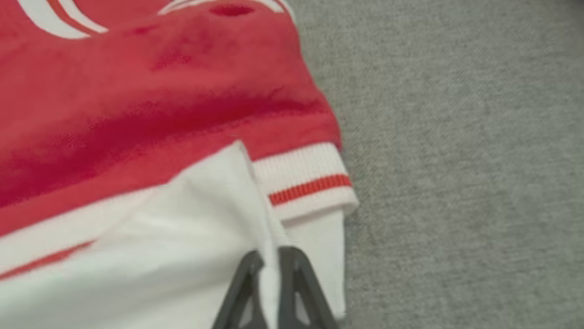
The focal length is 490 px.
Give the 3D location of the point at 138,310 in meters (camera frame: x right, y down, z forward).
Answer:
(-0.031, 0.030, 0.096)

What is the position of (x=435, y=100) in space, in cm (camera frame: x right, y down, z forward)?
(3.9, -1.7, 14.2)

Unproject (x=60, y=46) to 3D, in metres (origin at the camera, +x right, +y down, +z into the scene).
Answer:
(-0.071, -0.036, 0.151)

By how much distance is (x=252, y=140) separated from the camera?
0.389 feet

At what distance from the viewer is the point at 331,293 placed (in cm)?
10.3

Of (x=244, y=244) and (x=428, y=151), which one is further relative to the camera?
(x=428, y=151)

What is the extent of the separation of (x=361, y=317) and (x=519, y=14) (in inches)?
4.55

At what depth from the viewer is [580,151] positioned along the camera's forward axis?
0.129 metres

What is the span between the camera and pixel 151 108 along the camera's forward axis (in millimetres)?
119

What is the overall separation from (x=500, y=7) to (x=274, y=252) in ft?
0.397

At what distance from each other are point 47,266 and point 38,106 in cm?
5.0

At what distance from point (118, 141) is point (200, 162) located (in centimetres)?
2.5

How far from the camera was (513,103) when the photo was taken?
0.140 metres

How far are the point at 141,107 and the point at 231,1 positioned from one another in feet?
0.128

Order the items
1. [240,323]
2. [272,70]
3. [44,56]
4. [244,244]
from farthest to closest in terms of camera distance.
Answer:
[44,56], [272,70], [244,244], [240,323]

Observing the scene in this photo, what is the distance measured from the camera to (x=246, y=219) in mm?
101

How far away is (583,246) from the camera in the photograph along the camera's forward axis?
112 millimetres

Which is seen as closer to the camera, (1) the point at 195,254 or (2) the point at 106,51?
(1) the point at 195,254

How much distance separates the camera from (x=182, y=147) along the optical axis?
120 millimetres

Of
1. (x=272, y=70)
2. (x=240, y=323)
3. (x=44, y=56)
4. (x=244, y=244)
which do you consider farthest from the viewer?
(x=44, y=56)

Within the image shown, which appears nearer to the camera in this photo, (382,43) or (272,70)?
(272,70)

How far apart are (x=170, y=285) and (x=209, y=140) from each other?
0.038 m

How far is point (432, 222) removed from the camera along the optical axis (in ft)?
0.383
